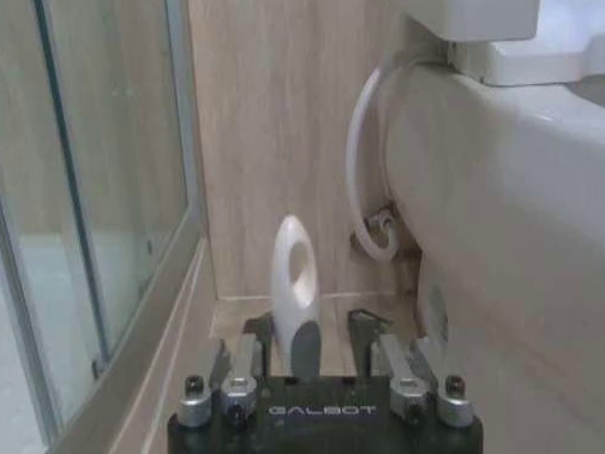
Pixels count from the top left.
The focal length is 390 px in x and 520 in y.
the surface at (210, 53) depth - 673 millimeters
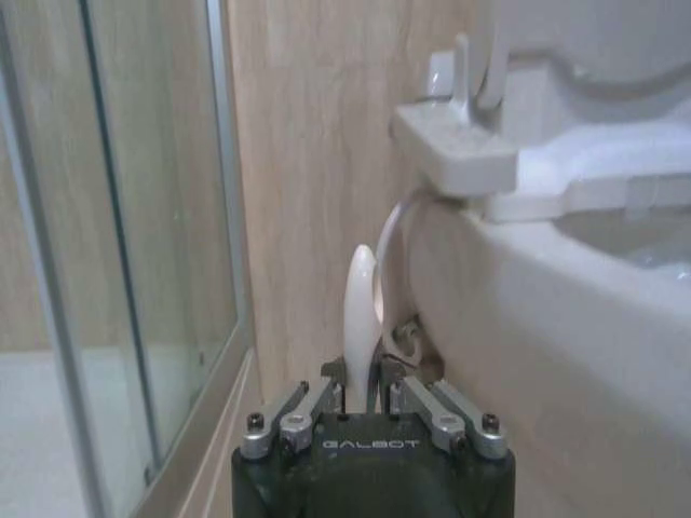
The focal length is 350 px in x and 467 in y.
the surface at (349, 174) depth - 721 millimeters
